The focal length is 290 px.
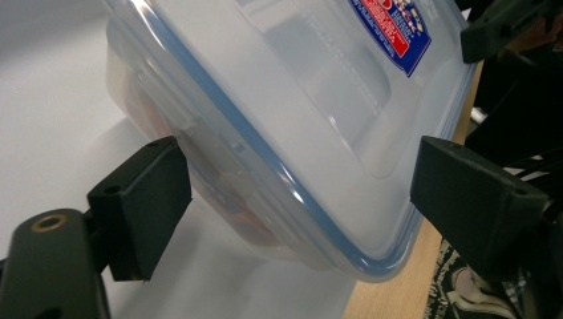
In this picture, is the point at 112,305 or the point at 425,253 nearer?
the point at 112,305

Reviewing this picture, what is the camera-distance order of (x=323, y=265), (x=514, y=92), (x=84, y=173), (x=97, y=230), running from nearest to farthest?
1. (x=97, y=230)
2. (x=323, y=265)
3. (x=84, y=173)
4. (x=514, y=92)

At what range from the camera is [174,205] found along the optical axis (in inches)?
3.65

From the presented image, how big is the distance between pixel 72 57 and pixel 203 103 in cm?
11.0

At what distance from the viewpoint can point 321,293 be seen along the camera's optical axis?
14.3 centimetres

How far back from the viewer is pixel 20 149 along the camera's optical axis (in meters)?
0.116

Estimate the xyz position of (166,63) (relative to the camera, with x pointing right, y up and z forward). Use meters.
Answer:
(-0.030, 0.025, 0.076)

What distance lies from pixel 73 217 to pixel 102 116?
87 millimetres

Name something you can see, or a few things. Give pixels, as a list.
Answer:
- clear lidded box (279, 113)

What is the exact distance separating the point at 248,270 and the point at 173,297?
3.4 cm

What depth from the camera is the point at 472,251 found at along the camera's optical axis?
3.14 inches

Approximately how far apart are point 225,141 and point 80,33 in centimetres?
12.7

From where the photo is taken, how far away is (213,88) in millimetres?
78

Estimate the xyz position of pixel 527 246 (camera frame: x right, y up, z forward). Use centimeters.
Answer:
(6.0, -2.1, 7.0)

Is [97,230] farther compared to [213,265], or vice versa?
[213,265]

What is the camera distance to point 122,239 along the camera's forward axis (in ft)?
0.226

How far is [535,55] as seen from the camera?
0.312 meters

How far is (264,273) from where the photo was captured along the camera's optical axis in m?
0.136
